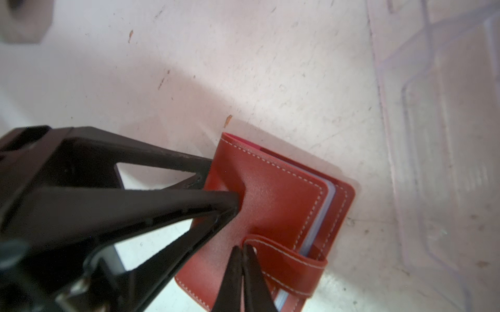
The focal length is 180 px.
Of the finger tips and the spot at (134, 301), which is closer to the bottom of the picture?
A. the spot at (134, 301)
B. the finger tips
A
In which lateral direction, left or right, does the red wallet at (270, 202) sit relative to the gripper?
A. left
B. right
B
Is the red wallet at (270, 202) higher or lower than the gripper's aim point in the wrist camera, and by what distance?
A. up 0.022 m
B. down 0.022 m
A
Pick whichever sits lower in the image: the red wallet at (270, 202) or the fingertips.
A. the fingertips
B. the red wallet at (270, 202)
A
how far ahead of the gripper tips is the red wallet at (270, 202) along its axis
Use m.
0.013 m
